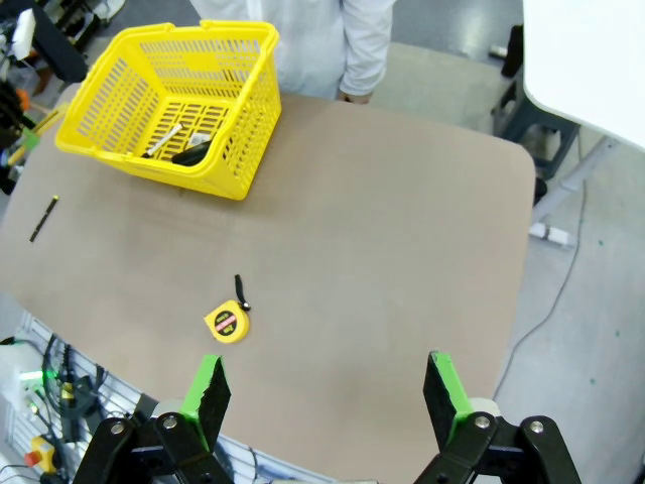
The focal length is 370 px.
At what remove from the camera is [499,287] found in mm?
504

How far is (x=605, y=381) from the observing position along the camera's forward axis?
1.170m

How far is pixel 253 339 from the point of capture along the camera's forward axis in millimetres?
543

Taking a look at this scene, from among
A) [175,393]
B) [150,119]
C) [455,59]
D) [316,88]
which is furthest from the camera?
[455,59]

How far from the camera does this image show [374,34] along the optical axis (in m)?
0.636

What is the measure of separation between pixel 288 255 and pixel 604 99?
0.722 meters

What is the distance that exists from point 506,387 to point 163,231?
1.324m

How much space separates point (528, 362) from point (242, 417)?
1219mm

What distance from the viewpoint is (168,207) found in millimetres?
624

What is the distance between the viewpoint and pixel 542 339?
1.271m

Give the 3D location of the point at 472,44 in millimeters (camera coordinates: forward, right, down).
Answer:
(1705, 838, -1160)

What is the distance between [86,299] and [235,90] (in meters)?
0.493

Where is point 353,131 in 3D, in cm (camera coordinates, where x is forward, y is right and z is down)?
(59.9, 5.2, -20.5)

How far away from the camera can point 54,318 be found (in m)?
0.617

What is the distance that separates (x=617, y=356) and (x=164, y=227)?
1749mm

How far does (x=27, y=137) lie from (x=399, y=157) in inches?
22.09

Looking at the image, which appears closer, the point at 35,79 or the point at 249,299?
the point at 249,299

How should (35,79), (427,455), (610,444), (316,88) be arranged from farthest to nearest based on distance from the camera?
(35,79), (610,444), (316,88), (427,455)

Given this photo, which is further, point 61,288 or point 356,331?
point 61,288

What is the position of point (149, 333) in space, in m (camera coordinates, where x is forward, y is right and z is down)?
(0.572, -0.297, 0.140)

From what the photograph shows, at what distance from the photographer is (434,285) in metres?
0.520

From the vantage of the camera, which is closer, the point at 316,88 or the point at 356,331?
the point at 356,331

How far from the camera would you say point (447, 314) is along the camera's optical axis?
1.667 feet
